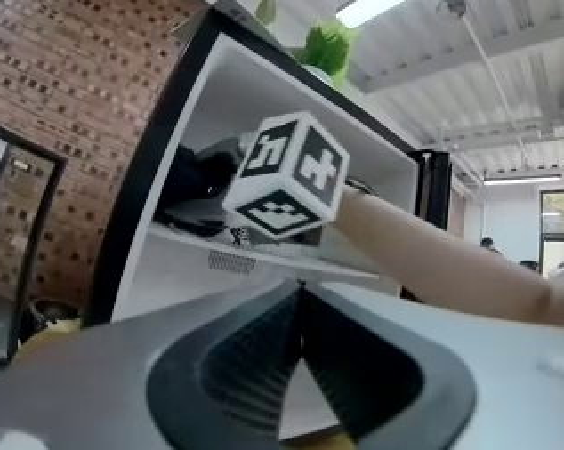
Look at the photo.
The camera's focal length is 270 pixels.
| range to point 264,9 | 323 mm |
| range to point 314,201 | 198 mm |
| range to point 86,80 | 1157 mm |
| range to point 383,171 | 441 mm |
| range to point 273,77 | 251 mm |
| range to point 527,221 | 3322 mm |
